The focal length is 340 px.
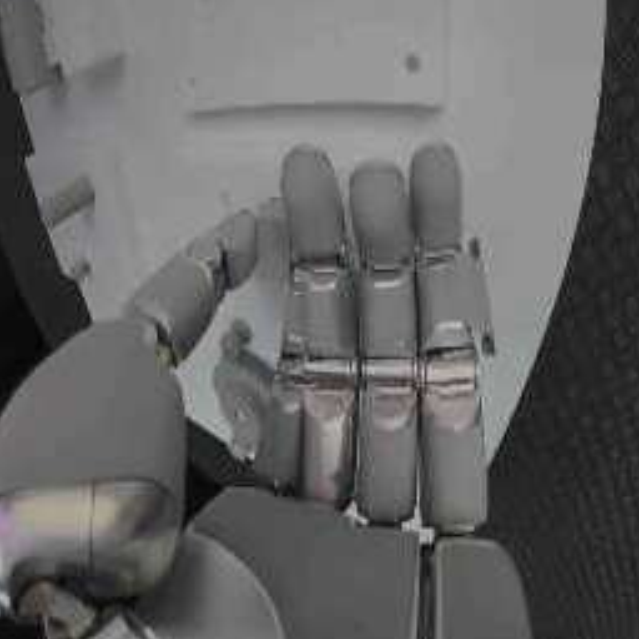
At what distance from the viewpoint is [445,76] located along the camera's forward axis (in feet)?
0.294

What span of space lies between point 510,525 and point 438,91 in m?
0.202

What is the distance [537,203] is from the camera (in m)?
0.101

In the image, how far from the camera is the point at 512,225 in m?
0.109

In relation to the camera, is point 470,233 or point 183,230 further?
point 183,230

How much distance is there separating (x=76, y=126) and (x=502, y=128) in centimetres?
24.6

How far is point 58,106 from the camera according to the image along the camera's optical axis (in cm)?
17.6

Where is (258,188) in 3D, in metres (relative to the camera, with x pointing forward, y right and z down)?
(0.142, -0.026, -0.046)

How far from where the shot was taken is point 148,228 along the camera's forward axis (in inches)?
7.56

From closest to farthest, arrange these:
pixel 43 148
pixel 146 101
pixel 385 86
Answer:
pixel 385 86
pixel 146 101
pixel 43 148

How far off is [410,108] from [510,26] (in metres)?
0.039

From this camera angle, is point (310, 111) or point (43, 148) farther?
point (43, 148)

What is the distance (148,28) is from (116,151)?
0.235ft

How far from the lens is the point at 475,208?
0.112 metres

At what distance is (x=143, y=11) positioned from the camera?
117mm

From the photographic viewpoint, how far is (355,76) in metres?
0.100

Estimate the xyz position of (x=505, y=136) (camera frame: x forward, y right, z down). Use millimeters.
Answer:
(96, 61, -45)

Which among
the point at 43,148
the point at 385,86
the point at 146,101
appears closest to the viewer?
the point at 385,86

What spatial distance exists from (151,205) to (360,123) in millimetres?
134

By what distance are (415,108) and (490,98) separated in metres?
0.025

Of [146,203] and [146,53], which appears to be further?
[146,203]

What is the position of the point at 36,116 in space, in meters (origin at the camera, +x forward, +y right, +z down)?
(0.195, -0.229, -0.138)

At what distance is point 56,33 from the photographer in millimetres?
128
